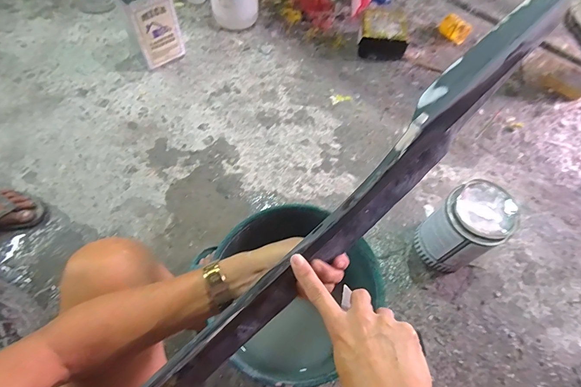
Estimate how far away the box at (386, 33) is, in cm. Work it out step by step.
Endpoints: (382, 6), (382, 61)
True size ~ 20.4 cm
Size in the image = 61 - 6 = 55 px
Focal length ~ 340 px
Depth = focal length * true size / size in the image = 340 * 20.4 / 55 = 126.1 cm
